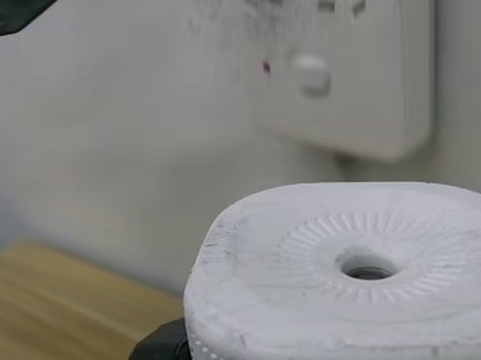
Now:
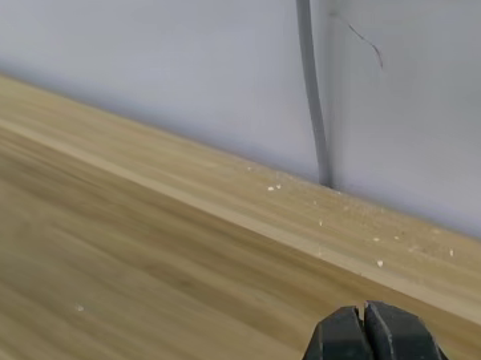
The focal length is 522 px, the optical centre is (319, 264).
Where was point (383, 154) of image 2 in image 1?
hidden
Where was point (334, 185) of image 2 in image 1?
out of view
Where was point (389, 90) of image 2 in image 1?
hidden
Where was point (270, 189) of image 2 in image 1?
out of view
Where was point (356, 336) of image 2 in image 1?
on the gripper
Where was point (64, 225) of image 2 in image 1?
out of view
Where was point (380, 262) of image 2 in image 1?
out of view
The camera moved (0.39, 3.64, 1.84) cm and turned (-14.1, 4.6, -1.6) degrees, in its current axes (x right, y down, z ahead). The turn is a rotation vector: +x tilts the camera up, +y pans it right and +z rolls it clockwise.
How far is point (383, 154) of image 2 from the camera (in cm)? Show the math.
In image 1: hidden, so can't triangulate
Depth by eye ~ 30.1 cm
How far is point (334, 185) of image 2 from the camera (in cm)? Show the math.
In image 1: out of view, so can't triangulate
Depth by eye ~ 34.6 cm
